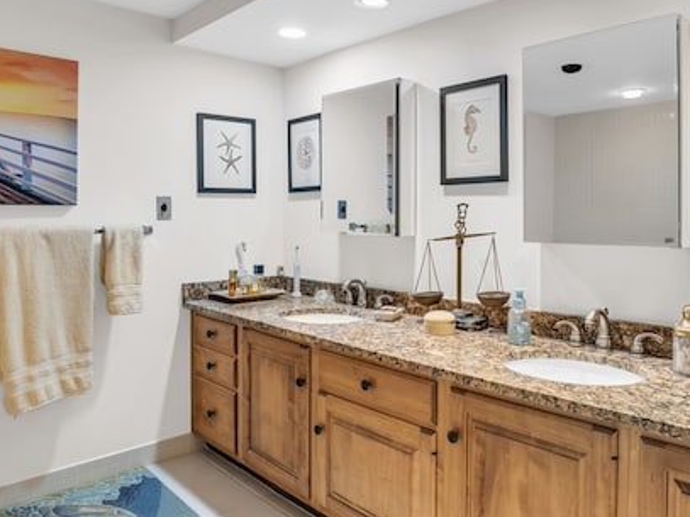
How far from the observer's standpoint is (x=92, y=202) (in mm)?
2957

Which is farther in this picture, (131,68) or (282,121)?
(282,121)

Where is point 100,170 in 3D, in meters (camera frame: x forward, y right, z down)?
(2.97, -1.19, -0.44)

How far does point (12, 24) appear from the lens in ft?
8.91

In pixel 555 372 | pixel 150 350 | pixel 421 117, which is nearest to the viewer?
pixel 555 372

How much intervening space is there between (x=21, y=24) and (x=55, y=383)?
163cm

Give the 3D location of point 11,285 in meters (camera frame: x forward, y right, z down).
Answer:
(2.68, -1.42, 0.11)

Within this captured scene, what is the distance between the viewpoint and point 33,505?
283 cm

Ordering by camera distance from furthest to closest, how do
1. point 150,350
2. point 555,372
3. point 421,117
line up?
point 150,350 → point 421,117 → point 555,372

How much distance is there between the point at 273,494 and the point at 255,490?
0.37 feet

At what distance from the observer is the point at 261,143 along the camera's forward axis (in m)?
3.55

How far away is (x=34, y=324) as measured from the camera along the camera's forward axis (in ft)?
9.02

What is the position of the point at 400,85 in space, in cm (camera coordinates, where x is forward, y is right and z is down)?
(272, 28, -85)

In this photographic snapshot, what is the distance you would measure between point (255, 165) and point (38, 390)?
5.19 feet

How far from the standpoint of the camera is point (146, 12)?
3040 mm

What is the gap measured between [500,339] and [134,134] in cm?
212

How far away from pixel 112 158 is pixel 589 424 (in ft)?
8.35

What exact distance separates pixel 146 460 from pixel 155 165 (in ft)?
5.02

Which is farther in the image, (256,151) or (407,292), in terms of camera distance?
(256,151)

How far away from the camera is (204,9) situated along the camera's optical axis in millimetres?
2857

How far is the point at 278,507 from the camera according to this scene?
270 cm

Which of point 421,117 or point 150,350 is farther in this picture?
point 150,350

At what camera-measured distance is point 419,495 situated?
1.93 metres
